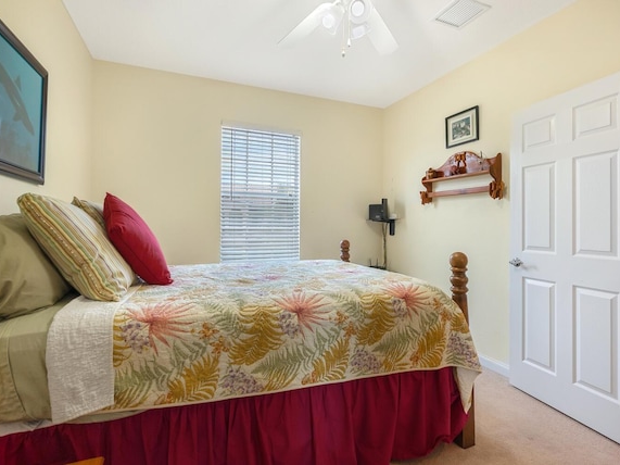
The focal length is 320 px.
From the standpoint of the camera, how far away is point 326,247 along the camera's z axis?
373 cm

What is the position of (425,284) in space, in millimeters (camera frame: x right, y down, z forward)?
(583, 260, 1580)

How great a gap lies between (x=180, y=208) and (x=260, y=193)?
81cm

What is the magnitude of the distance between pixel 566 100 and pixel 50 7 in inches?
129

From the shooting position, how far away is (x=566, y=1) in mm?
2019

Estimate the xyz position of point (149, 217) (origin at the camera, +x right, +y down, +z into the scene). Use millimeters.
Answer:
(-1510, -138, 3067)

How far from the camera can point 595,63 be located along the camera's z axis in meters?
1.93

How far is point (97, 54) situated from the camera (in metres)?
2.84

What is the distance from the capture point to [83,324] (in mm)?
1032

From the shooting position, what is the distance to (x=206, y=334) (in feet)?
3.72

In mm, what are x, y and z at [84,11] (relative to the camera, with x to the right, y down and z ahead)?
(-1571, -1542, 2288)

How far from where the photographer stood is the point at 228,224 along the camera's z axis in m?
3.36

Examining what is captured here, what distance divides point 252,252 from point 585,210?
9.19ft

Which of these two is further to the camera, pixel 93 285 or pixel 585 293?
pixel 585 293

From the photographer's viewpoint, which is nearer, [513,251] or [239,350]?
[239,350]

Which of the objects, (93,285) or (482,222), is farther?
(482,222)

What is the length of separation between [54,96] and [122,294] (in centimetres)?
171

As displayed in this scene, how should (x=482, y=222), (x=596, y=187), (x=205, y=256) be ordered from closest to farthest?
(x=596, y=187) → (x=482, y=222) → (x=205, y=256)

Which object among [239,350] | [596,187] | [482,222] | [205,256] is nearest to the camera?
[239,350]

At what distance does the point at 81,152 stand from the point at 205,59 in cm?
131

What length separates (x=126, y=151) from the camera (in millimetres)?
3016

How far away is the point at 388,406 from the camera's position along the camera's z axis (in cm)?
141

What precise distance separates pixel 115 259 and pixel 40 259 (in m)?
0.26
